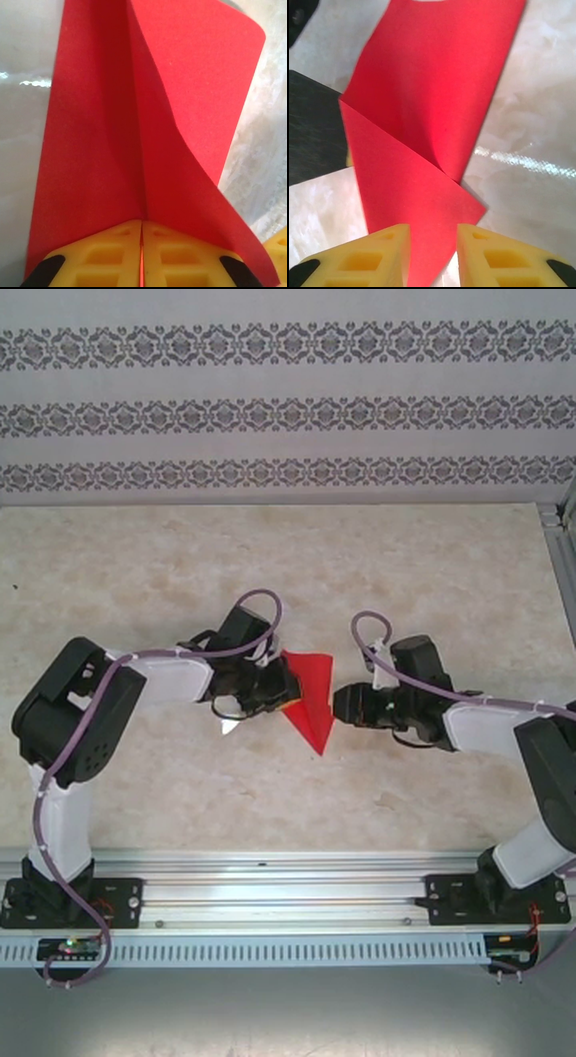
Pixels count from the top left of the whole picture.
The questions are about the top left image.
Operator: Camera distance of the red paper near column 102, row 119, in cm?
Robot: About 6.6 cm
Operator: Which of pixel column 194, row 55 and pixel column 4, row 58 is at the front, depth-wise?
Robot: Pixel column 4, row 58
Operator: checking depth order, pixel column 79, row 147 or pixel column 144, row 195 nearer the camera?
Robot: Pixel column 79, row 147
